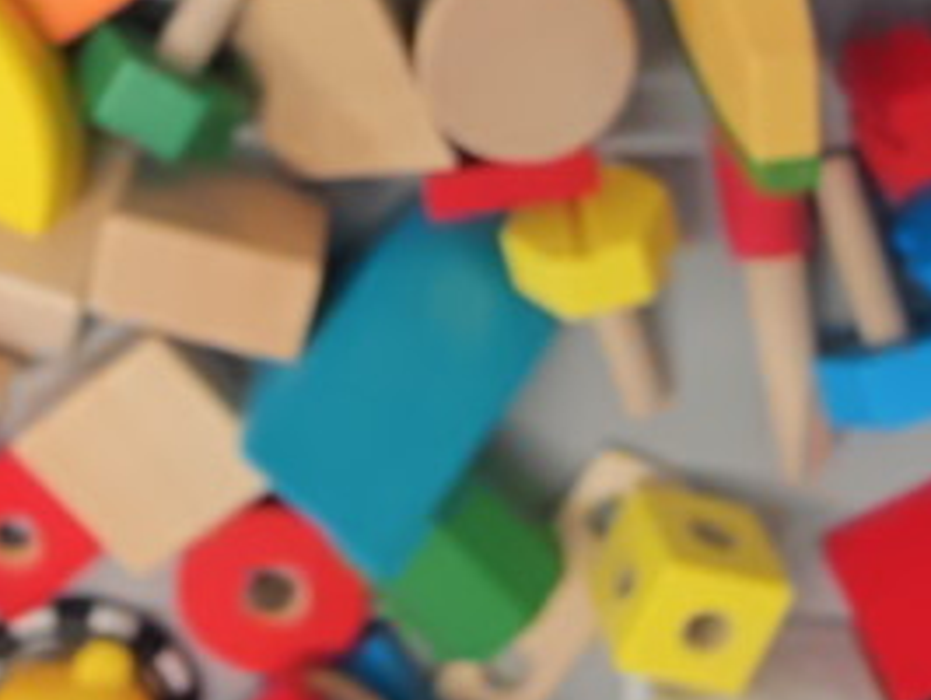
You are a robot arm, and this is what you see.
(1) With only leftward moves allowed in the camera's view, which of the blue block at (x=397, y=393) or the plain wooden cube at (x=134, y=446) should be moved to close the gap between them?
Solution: The blue block.
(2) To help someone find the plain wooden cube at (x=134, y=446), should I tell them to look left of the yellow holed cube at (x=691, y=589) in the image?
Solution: Yes.
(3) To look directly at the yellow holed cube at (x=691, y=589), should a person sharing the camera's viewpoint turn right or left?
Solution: Right.
